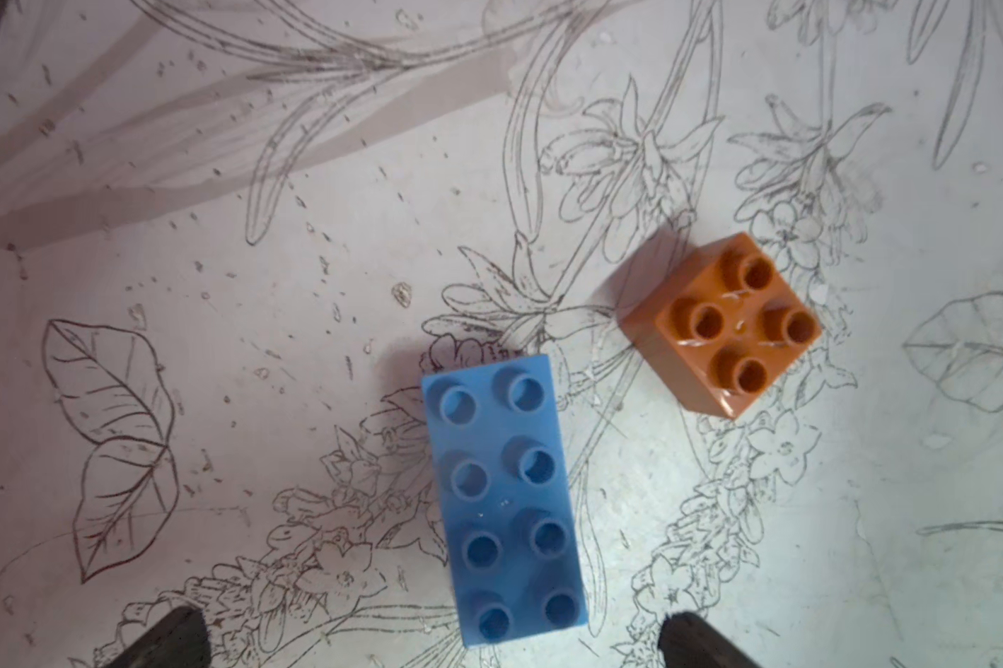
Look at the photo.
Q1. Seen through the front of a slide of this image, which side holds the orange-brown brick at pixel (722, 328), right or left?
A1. right

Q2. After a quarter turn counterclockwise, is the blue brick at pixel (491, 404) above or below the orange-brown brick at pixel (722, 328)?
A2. below

